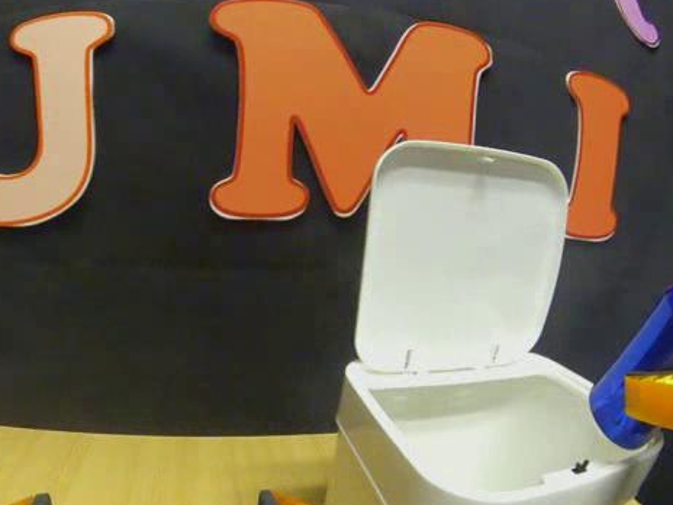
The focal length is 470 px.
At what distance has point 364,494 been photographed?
0.896ft

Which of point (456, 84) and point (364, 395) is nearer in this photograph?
point (364, 395)

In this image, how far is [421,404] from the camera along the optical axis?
0.382 m

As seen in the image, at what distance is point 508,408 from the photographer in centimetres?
41.8

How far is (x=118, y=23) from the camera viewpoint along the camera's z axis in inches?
17.16

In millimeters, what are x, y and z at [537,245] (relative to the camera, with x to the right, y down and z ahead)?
(179, -11, 381)

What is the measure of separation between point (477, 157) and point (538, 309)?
6.34 inches

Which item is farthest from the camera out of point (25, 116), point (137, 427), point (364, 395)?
point (137, 427)

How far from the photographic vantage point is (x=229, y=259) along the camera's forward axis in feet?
1.840

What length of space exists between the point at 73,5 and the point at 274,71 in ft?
0.834

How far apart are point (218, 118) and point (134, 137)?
100 millimetres

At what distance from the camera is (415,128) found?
0.568 meters

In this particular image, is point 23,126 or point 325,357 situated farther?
point 325,357

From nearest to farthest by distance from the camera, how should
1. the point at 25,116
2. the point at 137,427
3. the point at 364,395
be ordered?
the point at 364,395
the point at 25,116
the point at 137,427

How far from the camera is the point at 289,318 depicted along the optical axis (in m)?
0.605

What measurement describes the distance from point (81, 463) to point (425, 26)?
837 mm

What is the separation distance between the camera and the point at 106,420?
0.583 metres

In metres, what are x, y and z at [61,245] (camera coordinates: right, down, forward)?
(-0.330, -0.015, 0.493)

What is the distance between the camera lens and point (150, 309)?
0.550 meters

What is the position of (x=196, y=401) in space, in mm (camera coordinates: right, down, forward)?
(-191, 242, 609)

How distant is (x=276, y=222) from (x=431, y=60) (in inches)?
12.43

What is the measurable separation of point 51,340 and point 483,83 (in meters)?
0.706

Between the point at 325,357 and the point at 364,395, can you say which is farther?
the point at 325,357
